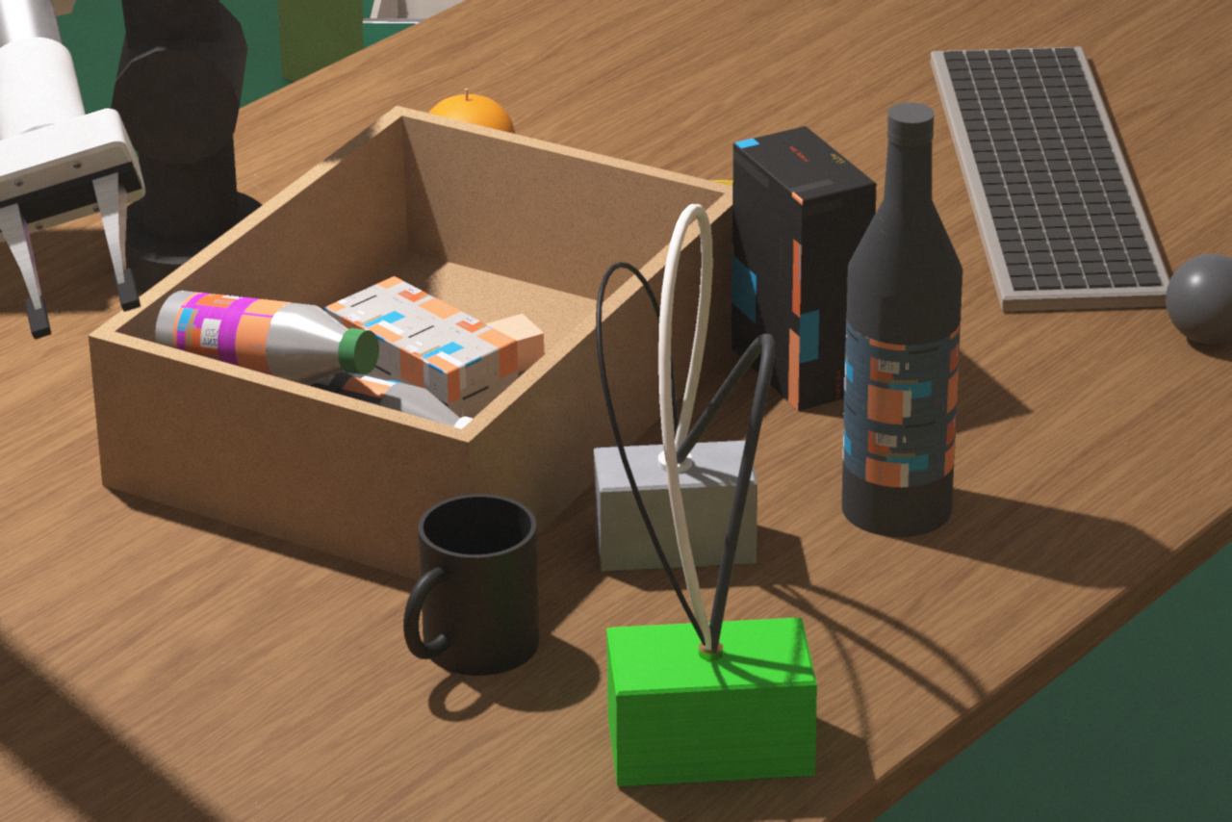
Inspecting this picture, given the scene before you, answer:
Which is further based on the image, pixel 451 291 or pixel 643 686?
pixel 451 291

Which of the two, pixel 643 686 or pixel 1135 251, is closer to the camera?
pixel 643 686

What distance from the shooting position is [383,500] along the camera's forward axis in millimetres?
2439

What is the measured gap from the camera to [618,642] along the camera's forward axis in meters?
2.266

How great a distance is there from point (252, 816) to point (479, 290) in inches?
26.15

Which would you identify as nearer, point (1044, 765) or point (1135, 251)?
point (1135, 251)

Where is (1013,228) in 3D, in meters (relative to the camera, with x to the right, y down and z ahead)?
(0.307, -0.141, 2.845)

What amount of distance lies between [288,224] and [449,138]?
0.165 m

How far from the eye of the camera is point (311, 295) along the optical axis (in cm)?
273.3

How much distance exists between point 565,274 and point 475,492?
0.412 m

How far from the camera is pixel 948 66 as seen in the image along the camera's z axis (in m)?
3.093

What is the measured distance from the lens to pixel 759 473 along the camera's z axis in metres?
2.571

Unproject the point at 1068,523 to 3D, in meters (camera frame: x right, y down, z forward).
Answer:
(0.309, 0.076, 2.512)

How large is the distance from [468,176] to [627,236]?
138 mm

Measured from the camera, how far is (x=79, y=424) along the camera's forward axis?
8.644 ft

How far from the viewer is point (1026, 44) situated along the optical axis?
316.9 cm

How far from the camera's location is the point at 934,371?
2.437 m
